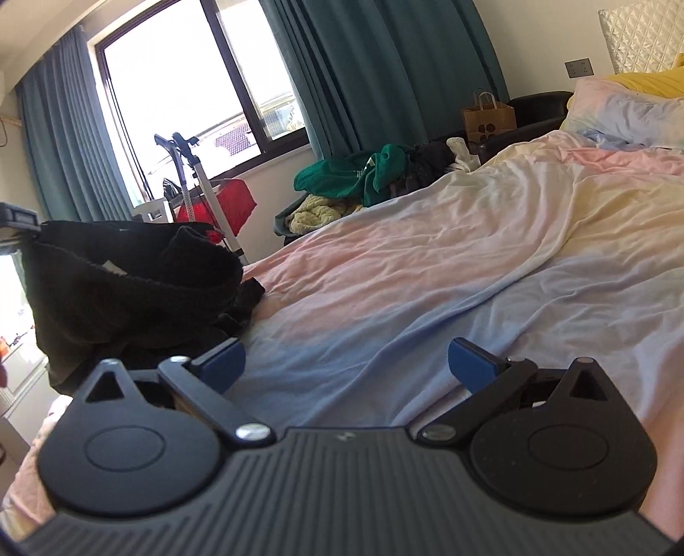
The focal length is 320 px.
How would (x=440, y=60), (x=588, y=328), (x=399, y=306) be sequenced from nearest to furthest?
(x=588, y=328) → (x=399, y=306) → (x=440, y=60)

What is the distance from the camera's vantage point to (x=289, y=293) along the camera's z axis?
534 mm

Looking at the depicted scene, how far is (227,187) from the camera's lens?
1.41 m

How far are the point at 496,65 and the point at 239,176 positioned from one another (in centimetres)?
184.0

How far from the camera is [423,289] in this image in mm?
407

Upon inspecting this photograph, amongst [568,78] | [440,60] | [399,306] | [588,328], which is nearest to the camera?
[588,328]

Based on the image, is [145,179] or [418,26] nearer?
[418,26]

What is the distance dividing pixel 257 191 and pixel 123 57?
5.027ft

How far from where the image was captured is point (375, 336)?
34.9 centimetres

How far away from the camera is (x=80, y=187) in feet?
4.82

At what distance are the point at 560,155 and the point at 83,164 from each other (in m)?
2.39

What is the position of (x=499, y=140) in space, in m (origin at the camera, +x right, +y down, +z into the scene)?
(0.598, -0.489, 1.086)

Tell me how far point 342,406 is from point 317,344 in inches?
4.64

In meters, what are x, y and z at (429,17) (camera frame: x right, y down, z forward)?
(0.520, -1.556, 1.510)

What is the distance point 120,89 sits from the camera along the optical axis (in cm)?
156.1

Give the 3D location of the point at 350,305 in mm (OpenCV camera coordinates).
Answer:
(4, 55, 429)

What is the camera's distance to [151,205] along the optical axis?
3.550 feet

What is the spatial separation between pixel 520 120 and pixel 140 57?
99.89 inches

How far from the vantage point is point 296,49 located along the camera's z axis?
4.776 feet

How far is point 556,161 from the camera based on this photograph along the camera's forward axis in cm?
61.1

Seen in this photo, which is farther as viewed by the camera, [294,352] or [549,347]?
[294,352]

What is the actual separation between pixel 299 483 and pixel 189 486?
1.9 centimetres

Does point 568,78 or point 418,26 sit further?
point 418,26
